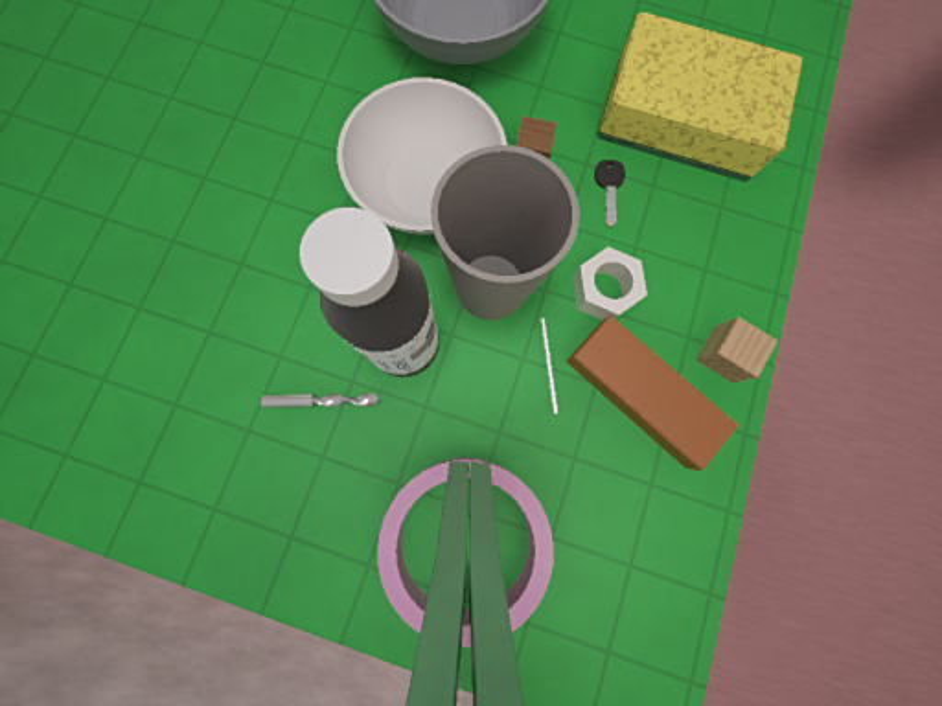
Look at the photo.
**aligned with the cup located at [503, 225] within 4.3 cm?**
Yes.

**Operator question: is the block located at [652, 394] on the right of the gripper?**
Yes.

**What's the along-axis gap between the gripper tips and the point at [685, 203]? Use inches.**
Ignoring sideways offset, the point at [685, 203] is ahead of the fingertips along the tool axis by 8.8 in.

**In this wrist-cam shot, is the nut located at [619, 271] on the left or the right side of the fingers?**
The side of the gripper that the nut located at [619, 271] is on is the right.

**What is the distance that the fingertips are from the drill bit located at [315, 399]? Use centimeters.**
The gap from the gripper tips to the drill bit located at [315, 399] is around 16.2 cm.

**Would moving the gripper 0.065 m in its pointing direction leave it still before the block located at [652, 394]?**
Yes.

